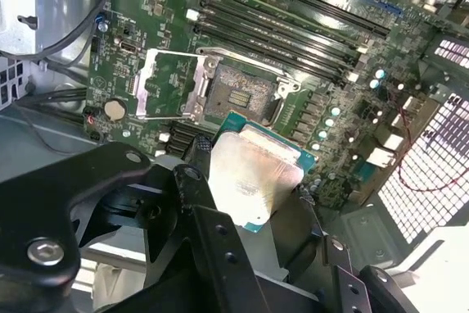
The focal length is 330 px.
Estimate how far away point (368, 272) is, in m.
0.11
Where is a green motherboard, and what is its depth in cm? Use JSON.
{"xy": [321, 71], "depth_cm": 29.7}
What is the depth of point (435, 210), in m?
0.26
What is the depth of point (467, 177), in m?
0.23
